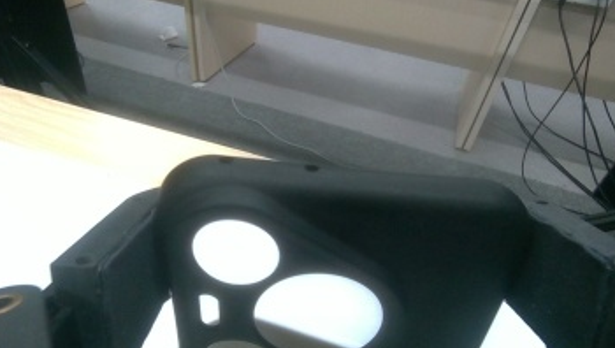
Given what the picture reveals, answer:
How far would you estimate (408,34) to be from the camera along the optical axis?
1.372 metres

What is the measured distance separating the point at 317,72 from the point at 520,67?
91.4cm

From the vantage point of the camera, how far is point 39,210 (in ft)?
0.918

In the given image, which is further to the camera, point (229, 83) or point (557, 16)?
point (229, 83)

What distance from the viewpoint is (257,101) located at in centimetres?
165.8

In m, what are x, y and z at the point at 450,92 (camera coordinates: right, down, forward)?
(0.705, -0.403, 1.906)

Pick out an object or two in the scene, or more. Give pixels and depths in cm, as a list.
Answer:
- black phone case [426, 250]: 8.3 cm

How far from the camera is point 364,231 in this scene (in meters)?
0.081

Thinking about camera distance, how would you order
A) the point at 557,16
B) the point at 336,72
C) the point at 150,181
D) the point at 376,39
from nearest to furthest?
1. the point at 150,181
2. the point at 557,16
3. the point at 376,39
4. the point at 336,72

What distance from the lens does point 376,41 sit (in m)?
1.420

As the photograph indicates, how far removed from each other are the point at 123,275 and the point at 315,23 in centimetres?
148.8

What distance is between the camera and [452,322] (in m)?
0.091

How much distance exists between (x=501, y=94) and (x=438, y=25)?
2.453ft

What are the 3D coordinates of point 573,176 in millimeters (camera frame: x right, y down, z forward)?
(1025, 10, 1491)

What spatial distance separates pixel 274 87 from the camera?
1770mm

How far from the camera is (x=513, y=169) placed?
1.498 meters

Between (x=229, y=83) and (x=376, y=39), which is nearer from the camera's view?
(x=376, y=39)

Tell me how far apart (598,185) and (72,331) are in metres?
1.447
